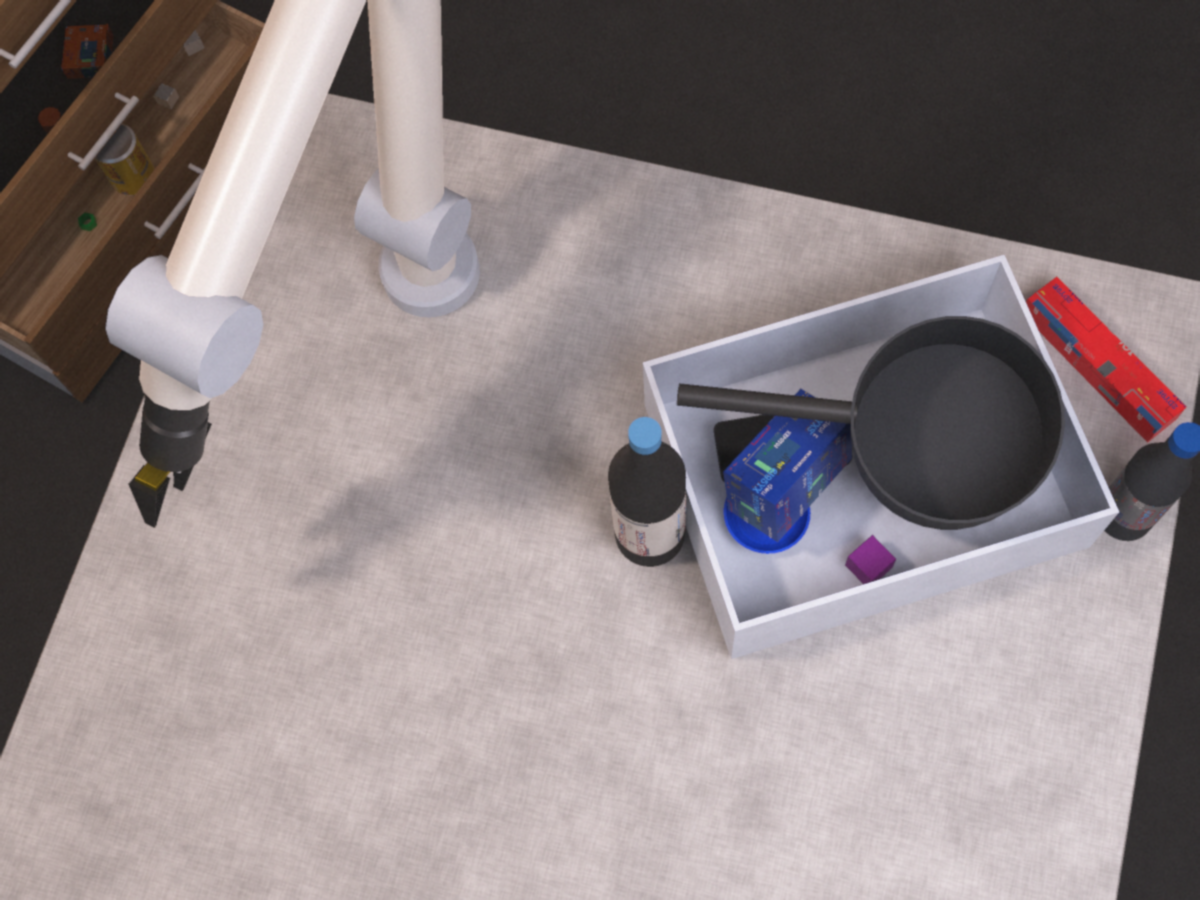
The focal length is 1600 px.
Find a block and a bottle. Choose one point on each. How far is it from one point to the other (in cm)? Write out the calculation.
Block: at (870, 561), depth ≈ 166.4 cm
Bottle: at (1153, 482), depth ≈ 155.8 cm
Gap across the image ≈ 27.1 cm
Depth gap = 166.4 − 155.8 = 10.6 cm
Straight-line distance = √(gap across the image² + depth gap²) = √(27.1² + 10.6²) = 29.1 cm
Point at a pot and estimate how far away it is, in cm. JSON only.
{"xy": [937, 420], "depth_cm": 163.6}
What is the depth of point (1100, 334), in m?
1.742
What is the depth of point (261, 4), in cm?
293.2
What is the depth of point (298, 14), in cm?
127.7
